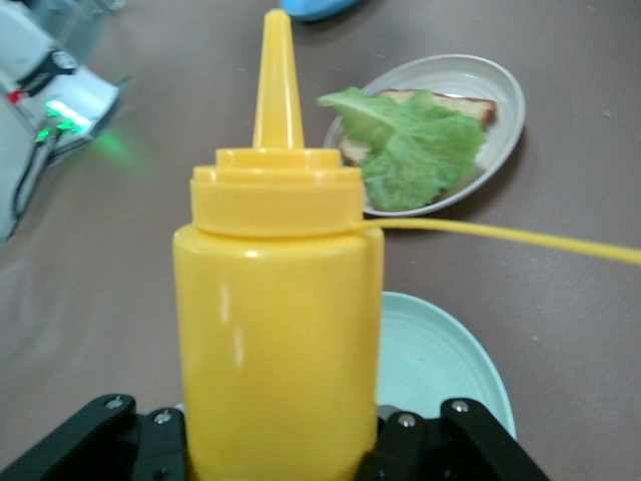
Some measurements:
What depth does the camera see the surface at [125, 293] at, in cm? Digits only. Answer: 52.1
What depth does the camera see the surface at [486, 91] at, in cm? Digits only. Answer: 37.7
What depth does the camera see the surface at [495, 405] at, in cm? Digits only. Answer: 24.7
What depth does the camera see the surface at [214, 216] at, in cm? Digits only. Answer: 7.8
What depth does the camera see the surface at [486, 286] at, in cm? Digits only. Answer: 30.4
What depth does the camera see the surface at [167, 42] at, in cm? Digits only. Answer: 91.1
